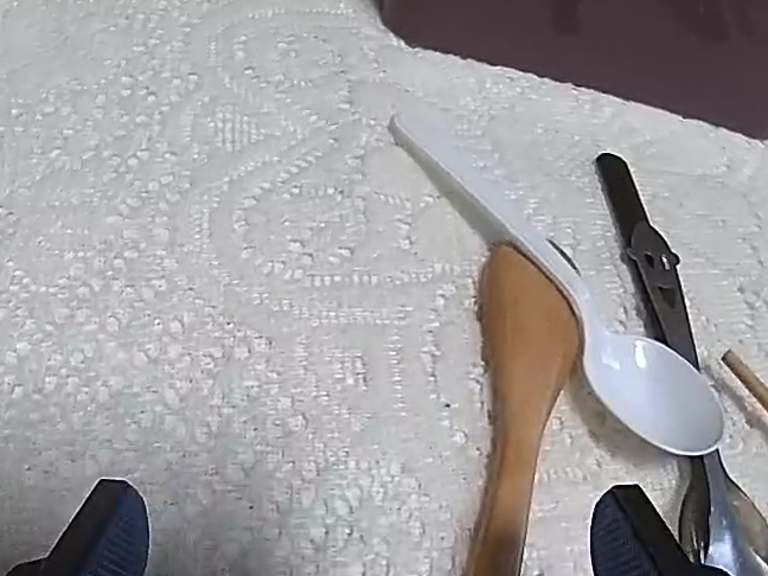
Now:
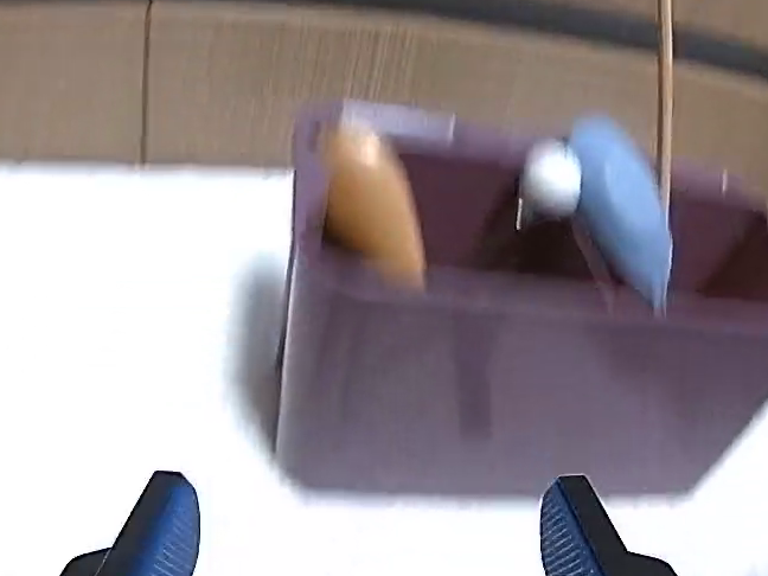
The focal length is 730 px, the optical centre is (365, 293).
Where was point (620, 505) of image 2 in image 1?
[693, 127]
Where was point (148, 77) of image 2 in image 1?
out of view
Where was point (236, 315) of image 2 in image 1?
out of view
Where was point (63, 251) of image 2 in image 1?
out of view
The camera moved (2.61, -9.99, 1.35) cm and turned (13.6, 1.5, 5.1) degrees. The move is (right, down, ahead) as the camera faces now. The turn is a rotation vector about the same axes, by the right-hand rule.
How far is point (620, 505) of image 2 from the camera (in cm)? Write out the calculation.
Same point in image 1: (693, 127)
Lens distortion: too large to triangulate
Depth by eye ≈ 27.1 cm
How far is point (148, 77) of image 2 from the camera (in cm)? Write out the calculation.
Same point in image 1: out of view, so can't triangulate
Depth by eye ≈ 35.9 cm
